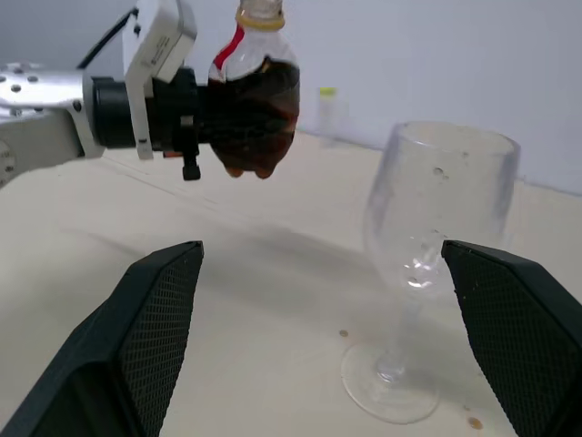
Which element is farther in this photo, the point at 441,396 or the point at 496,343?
the point at 441,396

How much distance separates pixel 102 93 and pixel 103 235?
0.710 feet

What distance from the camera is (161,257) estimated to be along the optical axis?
0.273 ft

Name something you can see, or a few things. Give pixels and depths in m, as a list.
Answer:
- drink (265, 108): 0.248 m

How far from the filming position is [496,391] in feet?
0.253

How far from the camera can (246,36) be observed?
0.223m

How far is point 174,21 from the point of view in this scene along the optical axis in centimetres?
18.9

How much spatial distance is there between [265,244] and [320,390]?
184 mm

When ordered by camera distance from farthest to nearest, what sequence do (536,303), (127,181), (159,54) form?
(127,181), (159,54), (536,303)

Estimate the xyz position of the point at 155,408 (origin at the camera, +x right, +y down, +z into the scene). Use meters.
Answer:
(-0.024, 0.037, 0.069)

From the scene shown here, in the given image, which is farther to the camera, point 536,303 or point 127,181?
point 127,181

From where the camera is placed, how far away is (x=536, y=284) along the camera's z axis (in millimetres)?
70

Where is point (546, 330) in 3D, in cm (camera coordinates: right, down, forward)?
(4.7, 2.0, 6.3)

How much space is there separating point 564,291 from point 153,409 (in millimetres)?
82

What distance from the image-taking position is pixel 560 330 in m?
0.060

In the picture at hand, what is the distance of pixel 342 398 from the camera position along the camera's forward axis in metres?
0.246

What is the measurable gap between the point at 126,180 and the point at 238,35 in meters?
0.382

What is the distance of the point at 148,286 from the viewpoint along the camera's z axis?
6.9 cm
